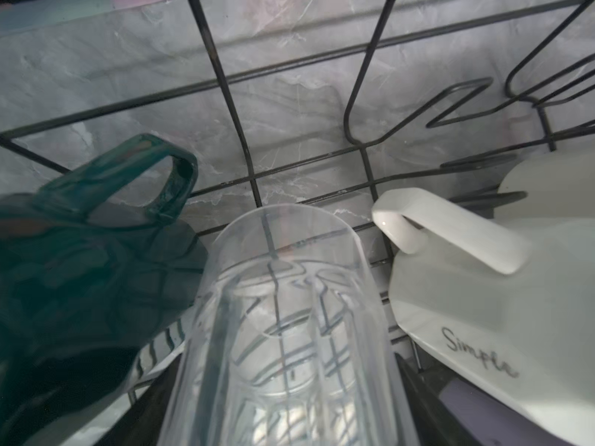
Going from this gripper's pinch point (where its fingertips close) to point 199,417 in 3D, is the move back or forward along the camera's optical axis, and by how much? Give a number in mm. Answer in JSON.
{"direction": "back", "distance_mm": 17}

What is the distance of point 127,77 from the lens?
0.606 feet

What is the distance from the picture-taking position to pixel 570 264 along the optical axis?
0.260 ft

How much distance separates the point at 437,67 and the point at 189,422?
26.9cm

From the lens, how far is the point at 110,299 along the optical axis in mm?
75

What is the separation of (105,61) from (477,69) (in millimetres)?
297

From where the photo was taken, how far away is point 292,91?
0.20m

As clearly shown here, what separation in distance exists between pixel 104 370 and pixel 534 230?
155mm

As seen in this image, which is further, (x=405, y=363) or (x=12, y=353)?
(x=405, y=363)

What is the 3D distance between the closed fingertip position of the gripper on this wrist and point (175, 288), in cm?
6.0

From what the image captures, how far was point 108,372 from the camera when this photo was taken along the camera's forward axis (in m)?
0.07

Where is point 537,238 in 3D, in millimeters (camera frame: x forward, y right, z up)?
(93, 88, -5)

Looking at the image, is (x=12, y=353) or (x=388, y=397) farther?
(x=388, y=397)

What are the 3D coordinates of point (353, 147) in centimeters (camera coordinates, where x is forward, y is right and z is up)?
(19.9, 4.4, 5.6)

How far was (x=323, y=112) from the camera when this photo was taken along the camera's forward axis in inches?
7.80

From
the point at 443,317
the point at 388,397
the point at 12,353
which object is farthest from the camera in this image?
the point at 443,317

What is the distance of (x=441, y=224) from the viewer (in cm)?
10.8

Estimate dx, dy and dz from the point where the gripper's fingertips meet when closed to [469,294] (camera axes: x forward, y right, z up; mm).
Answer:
(11, 74, 24)

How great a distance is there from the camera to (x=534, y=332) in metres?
0.08

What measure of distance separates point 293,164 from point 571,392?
0.559 ft

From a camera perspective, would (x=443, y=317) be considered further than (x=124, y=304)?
Yes

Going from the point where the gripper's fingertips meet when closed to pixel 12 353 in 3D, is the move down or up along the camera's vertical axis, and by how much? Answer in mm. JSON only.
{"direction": "up", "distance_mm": 26}

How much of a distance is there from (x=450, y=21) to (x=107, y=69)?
10.90 inches

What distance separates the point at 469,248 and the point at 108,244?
133 millimetres

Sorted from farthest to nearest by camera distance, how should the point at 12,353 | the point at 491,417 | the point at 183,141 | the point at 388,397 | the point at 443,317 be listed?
the point at 183,141 > the point at 491,417 > the point at 443,317 > the point at 388,397 > the point at 12,353

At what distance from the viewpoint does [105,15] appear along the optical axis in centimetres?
18.8

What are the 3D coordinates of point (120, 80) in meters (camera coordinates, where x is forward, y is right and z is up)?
(0.184, -0.133, 0.100)
